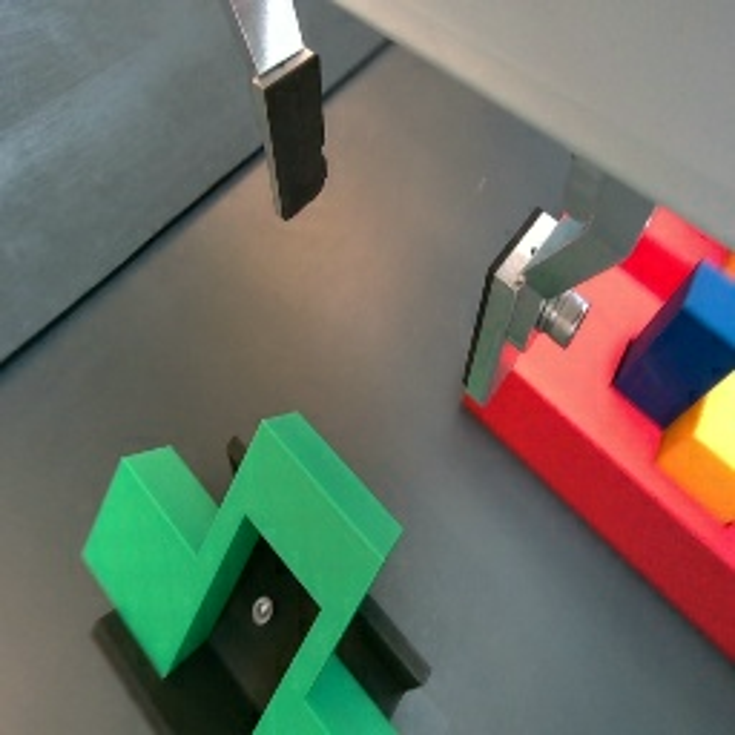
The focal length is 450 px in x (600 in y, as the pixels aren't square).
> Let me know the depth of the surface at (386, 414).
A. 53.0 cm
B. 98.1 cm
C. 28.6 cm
C. 28.6 cm
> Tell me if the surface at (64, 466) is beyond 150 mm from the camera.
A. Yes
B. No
A. Yes
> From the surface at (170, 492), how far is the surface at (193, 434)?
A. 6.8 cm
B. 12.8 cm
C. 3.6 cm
A. 6.8 cm
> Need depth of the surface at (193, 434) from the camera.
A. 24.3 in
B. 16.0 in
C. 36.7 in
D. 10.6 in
D. 10.6 in
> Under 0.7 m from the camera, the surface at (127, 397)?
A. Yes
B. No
A. Yes
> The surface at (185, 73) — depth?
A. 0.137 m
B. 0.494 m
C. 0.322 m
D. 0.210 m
C. 0.322 m
